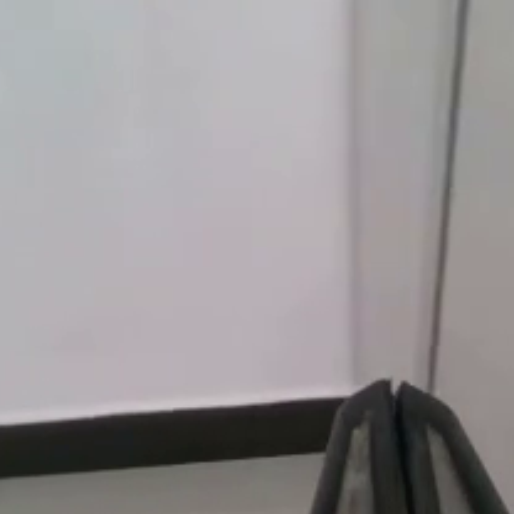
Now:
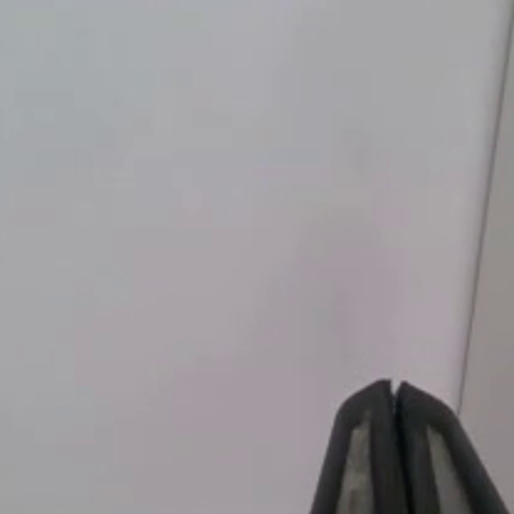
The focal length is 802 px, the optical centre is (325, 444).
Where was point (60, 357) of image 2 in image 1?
out of view
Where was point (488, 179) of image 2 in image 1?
out of view
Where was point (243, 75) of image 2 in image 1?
out of view
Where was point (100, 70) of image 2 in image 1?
out of view
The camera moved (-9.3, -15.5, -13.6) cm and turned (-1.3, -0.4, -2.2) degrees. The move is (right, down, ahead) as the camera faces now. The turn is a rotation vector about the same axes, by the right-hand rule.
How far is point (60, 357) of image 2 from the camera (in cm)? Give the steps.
Match in image 1: out of view, so can't triangulate
Estimated depth ≈ 65.2 cm
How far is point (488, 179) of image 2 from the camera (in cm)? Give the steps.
Match in image 1: out of view, so can't triangulate
Estimated depth ≈ 58.0 cm
